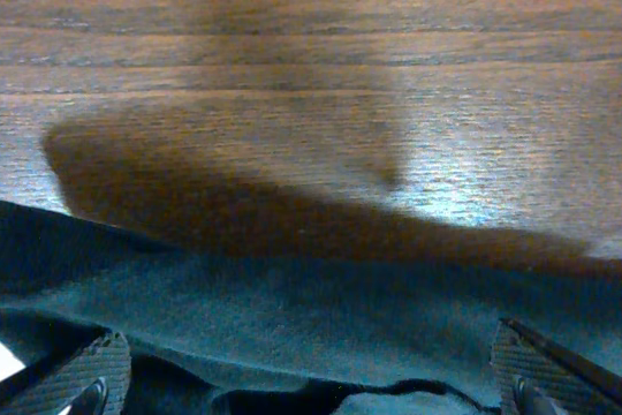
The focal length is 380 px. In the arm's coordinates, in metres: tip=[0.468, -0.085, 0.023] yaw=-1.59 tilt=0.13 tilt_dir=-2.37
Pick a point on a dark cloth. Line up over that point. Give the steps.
Dark cloth: at (264, 334)
Going straight down, the gripper lands at: (304, 287)
Offset right in the image ≈ -0.013 m
Offset up in the image ≈ -0.011 m
Image right, in the arm's axes = (cos(yaw), sin(yaw)) = (cos(-1.59), sin(-1.59)) = (-0.019, -1.000)
Image up, in the arm's axes = (-sin(yaw), cos(yaw)) = (1.000, -0.019)
Move = offset right × image right + offset up × image up = -0.013 × (-0.019, -1.000) + (-0.011) × (1.000, -0.019) = (-0.011, 0.013) m
New position = tip + move = (0.468, -0.085) + (-0.011, 0.013) = (0.457, -0.072) m
Length of the move = √((-0.011)² + 0.013²) = 0.017 m
Lined up before moving (within 0.02 m)? 0.017 < 0.02, so yes
